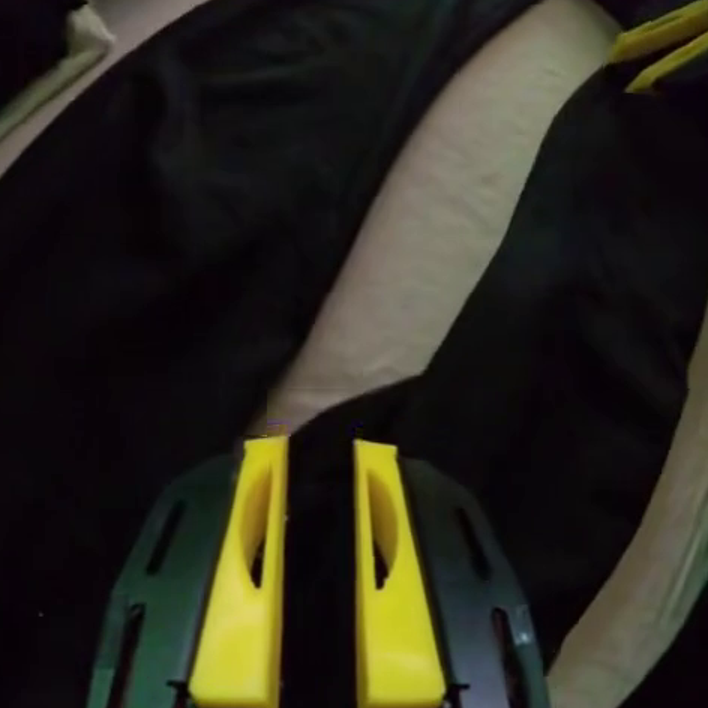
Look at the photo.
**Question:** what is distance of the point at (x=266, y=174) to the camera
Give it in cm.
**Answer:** Approximately 22.7 centimeters

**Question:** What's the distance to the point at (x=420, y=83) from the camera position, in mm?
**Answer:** Approximately 264 millimeters

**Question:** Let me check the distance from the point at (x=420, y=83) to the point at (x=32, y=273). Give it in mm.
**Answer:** Approximately 269 millimeters

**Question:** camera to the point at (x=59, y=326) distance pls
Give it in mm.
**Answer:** Approximately 189 millimeters

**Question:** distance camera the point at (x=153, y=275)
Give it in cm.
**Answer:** Approximately 20.2 centimeters

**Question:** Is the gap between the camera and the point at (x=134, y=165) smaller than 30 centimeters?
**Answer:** Yep

